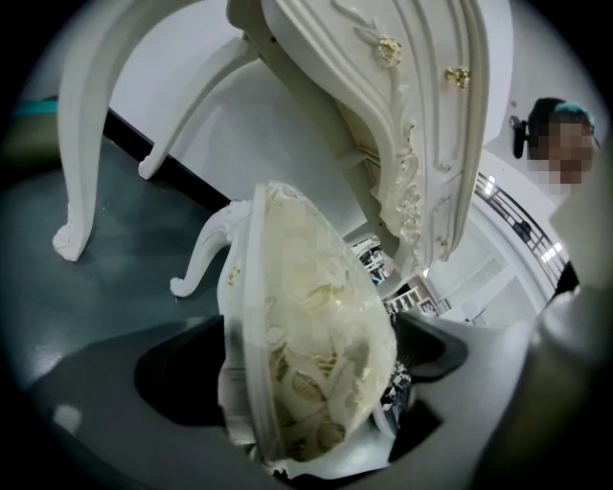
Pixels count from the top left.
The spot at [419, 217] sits 25.5 centimetres from the camera.
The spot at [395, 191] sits 19.6 centimetres from the camera.
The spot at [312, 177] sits 55.7 centimetres from the camera.
